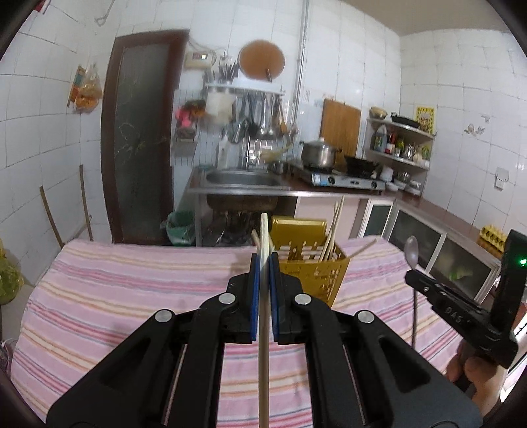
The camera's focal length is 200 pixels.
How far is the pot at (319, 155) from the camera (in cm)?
137.8
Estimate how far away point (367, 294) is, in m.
0.400
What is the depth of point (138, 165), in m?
1.385
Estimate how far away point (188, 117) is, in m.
1.301
